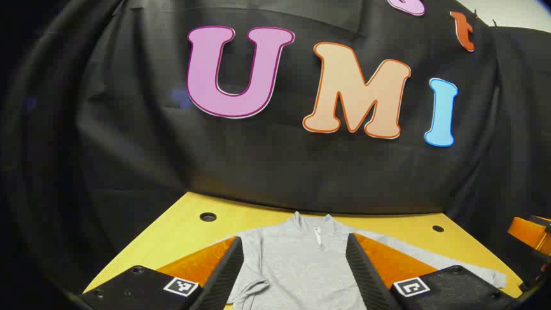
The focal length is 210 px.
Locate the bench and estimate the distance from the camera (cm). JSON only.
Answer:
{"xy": [272, 212], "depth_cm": 63.4}

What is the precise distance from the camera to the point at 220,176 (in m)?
0.639

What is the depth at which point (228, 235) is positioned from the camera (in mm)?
490

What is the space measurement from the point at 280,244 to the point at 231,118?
1.359 feet

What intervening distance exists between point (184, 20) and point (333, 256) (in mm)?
882

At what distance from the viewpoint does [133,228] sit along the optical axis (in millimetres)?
595

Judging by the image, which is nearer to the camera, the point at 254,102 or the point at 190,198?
the point at 254,102

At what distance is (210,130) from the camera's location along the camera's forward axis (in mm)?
585

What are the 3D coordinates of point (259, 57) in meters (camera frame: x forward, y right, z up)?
(0.487, -0.049, 0.294)

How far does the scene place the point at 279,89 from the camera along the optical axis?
20.94 inches

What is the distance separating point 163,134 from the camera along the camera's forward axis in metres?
0.589

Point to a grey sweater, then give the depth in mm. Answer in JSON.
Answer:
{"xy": [297, 286], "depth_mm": 344}

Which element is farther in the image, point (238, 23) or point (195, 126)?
point (195, 126)

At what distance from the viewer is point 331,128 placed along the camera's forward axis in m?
0.560

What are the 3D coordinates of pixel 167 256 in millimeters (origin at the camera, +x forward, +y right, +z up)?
(367, -255, -264)

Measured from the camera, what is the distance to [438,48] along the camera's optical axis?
1.435ft

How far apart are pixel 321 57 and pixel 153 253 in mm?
715

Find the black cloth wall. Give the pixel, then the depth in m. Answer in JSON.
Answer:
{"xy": [284, 165], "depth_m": 0.608}

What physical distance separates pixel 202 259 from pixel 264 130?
19.54 inches

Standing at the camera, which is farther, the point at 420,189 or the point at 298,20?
the point at 420,189
